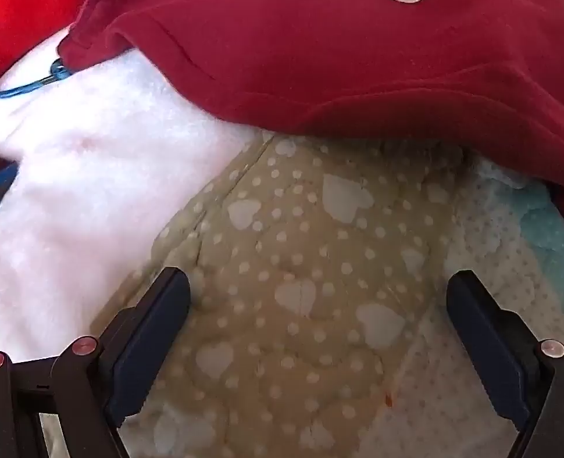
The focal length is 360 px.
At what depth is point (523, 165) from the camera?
10.1cm

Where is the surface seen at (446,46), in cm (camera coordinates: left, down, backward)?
(-6.8, -7.5, -12.4)

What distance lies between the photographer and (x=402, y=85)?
4.77 inches

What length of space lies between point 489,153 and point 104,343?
0.130 metres

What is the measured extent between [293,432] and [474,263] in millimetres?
83

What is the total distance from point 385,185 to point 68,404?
0.119 meters

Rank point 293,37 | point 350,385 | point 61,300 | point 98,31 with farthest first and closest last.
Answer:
point 98,31 > point 293,37 > point 61,300 > point 350,385

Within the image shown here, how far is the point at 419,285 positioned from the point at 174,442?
9.1cm

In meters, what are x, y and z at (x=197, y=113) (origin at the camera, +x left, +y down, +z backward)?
(0.040, -0.053, -0.159)

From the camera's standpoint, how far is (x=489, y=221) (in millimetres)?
122

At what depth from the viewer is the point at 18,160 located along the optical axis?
15.6 centimetres

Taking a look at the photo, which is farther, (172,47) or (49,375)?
(172,47)

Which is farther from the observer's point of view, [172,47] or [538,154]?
[172,47]

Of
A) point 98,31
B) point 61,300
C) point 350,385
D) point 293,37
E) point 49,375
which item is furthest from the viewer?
point 98,31

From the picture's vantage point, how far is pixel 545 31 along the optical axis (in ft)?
0.378

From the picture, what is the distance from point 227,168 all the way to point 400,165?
0.067 metres

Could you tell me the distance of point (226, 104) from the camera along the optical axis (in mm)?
145

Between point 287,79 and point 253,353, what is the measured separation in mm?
107

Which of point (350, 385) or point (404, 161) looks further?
point (404, 161)

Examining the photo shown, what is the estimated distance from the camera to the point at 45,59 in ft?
0.611

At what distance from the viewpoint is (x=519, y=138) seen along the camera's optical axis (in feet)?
0.318

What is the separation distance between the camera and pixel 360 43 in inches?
5.44

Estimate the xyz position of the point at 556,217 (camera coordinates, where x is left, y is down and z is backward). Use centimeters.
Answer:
(-11.1, -0.1, -11.6)
